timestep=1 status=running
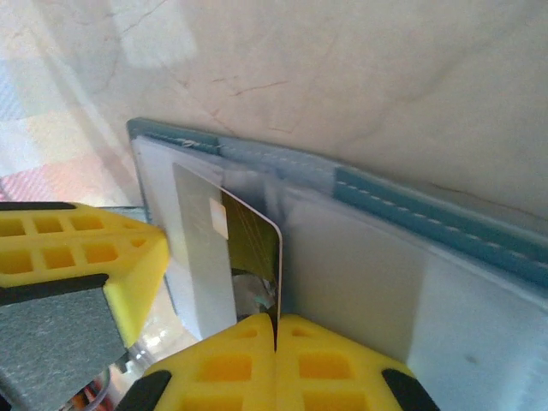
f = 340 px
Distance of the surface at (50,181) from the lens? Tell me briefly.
27.5 centimetres, roughly.
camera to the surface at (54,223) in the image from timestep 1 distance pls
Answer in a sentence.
It's about 12.0 centimetres away.
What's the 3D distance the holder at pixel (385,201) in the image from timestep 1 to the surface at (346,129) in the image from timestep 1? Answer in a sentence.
My estimate is 1.7 centimetres.
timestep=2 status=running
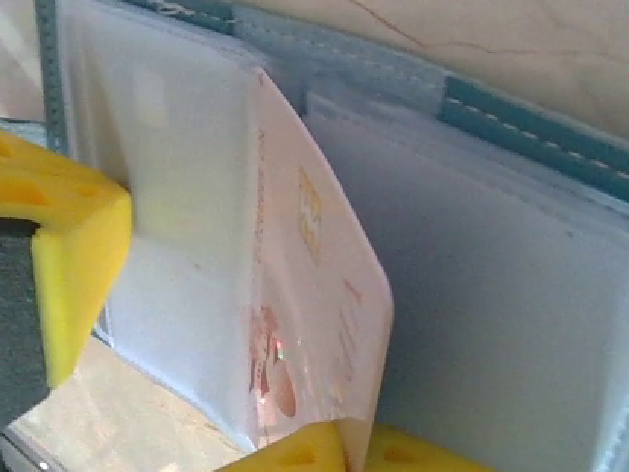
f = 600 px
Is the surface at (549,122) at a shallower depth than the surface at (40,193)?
Yep
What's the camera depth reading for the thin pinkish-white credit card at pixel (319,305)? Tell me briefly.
Roughly 8.9 centimetres from the viewpoint.
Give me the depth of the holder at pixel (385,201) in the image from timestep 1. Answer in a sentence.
That's 6.8 centimetres.
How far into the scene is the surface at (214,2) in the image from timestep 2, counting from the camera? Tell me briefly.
10.3 centimetres or so.
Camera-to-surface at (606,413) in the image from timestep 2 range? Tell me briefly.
Roughly 8.4 centimetres from the viewpoint.
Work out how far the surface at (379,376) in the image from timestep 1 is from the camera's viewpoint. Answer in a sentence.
I'd estimate 6.0 centimetres.
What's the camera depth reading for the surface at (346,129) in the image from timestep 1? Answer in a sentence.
It's 7.1 centimetres away.
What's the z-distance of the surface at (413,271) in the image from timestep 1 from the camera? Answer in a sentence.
The camera is 6.3 centimetres from the surface at (413,271) in the image from timestep 1.
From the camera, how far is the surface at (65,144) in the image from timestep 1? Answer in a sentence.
The camera is 21.0 centimetres from the surface at (65,144) in the image from timestep 1.
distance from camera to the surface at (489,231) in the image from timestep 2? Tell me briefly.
8.4 centimetres.
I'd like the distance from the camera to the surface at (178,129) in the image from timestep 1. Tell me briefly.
Estimated at 11.2 centimetres.
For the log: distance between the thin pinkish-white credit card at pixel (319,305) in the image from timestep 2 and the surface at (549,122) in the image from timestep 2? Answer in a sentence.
I'd say 4.1 centimetres.
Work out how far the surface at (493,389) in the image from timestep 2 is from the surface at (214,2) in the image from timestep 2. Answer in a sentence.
They're about 7.9 centimetres apart.
